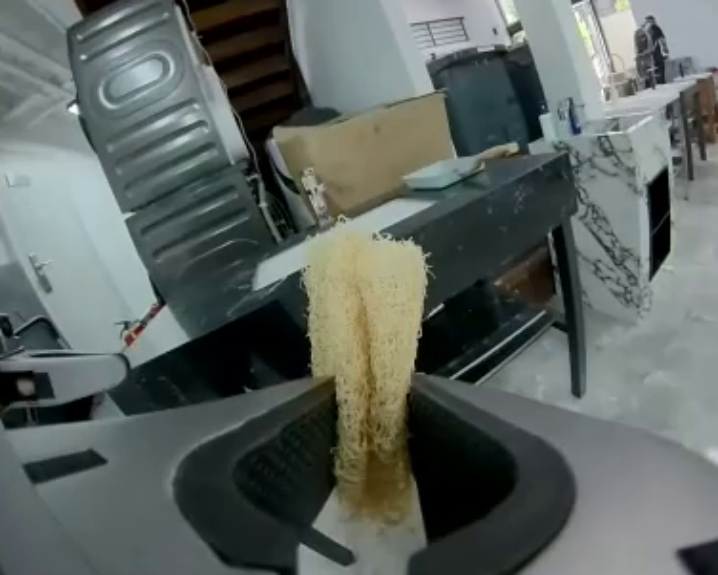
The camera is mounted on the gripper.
From the camera's viewpoint, is the spot at [398, 42] closer in than the spot at [168, 356]? Yes or no?
No

what is distance between the spot at [182, 350] and the spot at [577, 367]
About 41.4in

depth of the spot at [417, 155]
About 35.9in

